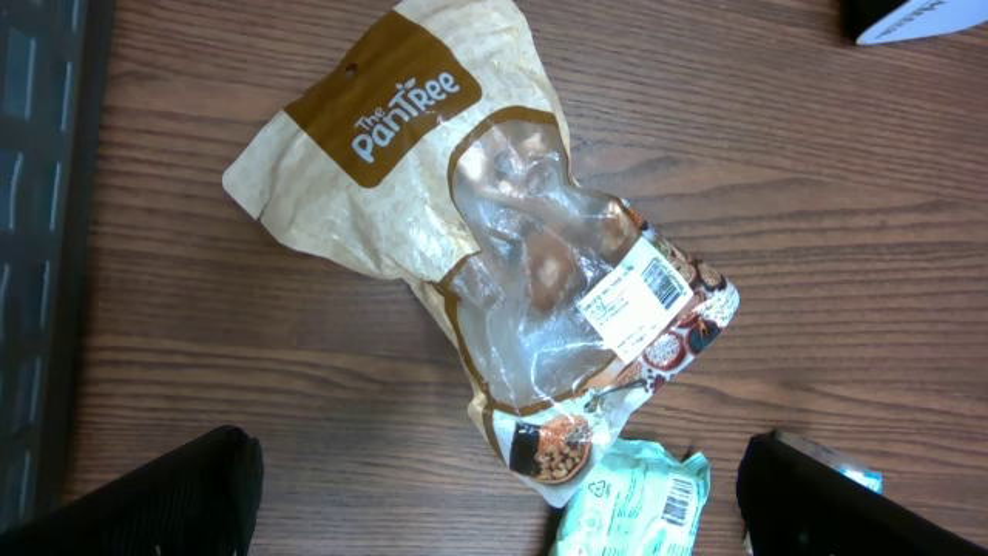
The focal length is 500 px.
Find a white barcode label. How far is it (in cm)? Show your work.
Position in the image: (633, 303)
Opposite edges: (601, 336), (671, 264)
Span in the image = √((671 - 601)² + (336 - 264)²) = 100 px
Real span ≈ 4.8 cm
Distance = focal length · real span / span in the image = 500 · 4.8 / 100 = 24.0 cm
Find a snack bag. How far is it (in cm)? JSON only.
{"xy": [399, 176], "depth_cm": 19.9}
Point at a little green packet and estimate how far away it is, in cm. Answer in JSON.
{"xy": [636, 504], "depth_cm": 25.8}
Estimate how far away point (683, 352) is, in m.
0.244
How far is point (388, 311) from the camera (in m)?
0.251
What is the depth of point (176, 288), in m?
0.233
